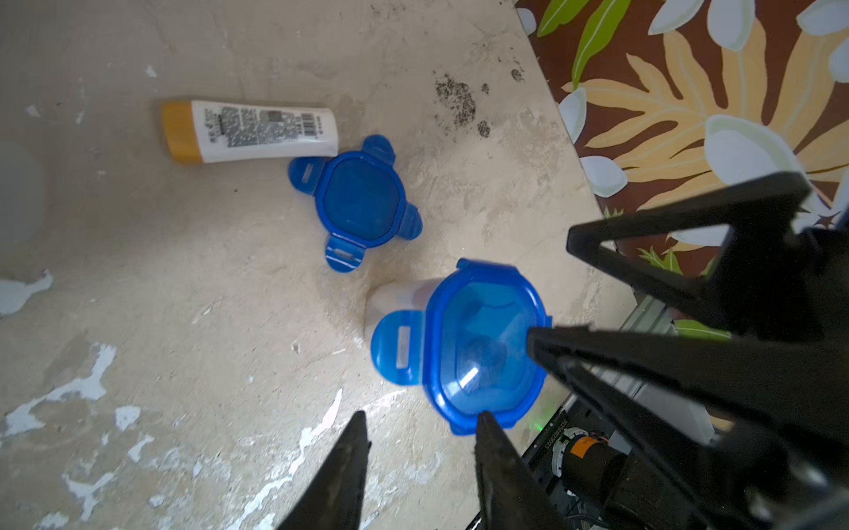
remaining stroke from the fingertips to the white gold-capped bottle - 7.1 in.
remaining stroke from the fingertips to the blue clip lid @ 482,339 - 2.4 in.
remaining stroke from the fingertips to the loose blue lid @ 358,202 - 8.2 in.
the loose blue lid @ 358,202 left or right of hand - Left.
